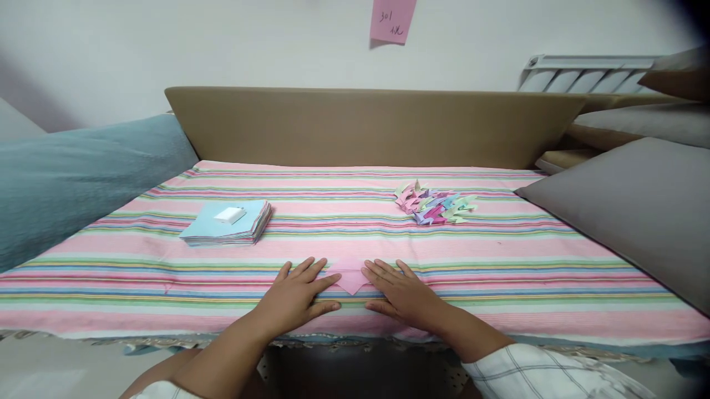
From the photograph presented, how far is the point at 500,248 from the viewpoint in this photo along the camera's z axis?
38.5 cm

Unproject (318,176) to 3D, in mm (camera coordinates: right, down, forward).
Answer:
(-113, -124, 676)

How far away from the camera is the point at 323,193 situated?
22.63 inches

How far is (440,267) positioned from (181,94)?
1.073 m

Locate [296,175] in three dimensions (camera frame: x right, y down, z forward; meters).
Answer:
(-0.196, -0.127, 0.676)

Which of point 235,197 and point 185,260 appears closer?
point 185,260

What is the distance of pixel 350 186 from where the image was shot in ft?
2.054

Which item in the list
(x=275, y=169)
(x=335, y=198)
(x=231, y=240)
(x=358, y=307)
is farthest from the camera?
(x=275, y=169)

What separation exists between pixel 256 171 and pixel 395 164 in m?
0.573

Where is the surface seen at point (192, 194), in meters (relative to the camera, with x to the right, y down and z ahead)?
(-0.497, -0.026, 0.568)

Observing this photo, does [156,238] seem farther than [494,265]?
Yes

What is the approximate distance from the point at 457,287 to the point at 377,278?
0.491 feet

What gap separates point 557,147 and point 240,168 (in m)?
1.331

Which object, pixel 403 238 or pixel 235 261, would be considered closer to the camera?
pixel 235 261

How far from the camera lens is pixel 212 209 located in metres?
0.421

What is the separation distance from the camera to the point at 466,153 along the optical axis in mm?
746

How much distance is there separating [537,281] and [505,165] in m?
0.710

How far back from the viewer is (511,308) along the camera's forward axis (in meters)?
0.294

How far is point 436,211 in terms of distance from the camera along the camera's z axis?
44.2cm

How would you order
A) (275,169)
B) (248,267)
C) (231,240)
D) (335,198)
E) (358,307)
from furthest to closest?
(275,169), (335,198), (231,240), (248,267), (358,307)

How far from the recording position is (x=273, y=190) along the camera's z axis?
0.591 meters

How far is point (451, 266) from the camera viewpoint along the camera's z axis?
0.360 meters

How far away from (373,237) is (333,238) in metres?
0.092
